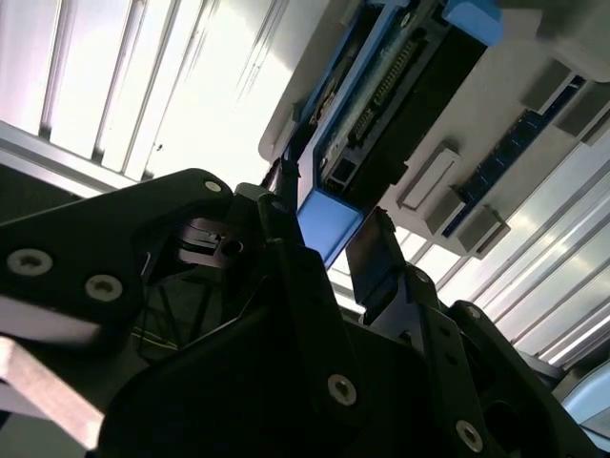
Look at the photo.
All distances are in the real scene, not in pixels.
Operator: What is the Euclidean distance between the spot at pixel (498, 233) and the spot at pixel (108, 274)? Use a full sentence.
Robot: Taking depth into account, the spot at pixel (498, 233) and the spot at pixel (108, 274) are 29.7 cm apart.
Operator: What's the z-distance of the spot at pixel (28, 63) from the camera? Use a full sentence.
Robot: Measured from the camera, the spot at pixel (28, 63) is 26.1 cm away.
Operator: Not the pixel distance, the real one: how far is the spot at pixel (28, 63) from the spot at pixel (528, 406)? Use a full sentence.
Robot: The Euclidean distance from the spot at pixel (28, 63) to the spot at pixel (528, 406) measures 33.9 cm.
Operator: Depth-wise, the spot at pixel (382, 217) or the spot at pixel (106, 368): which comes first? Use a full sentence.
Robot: The nearer to the camera, of the spot at pixel (382, 217) and the spot at pixel (106, 368), is the spot at pixel (106, 368).
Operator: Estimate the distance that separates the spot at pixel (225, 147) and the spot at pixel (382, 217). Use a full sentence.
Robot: In the real scene, the spot at pixel (225, 147) and the spot at pixel (382, 217) are separated by 18.1 cm, point to point.
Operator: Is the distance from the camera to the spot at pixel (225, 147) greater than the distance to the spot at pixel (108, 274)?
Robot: yes
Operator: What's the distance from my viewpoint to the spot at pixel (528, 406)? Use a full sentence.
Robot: The camera's distance to the spot at pixel (528, 406) comes out to 8.8 cm.
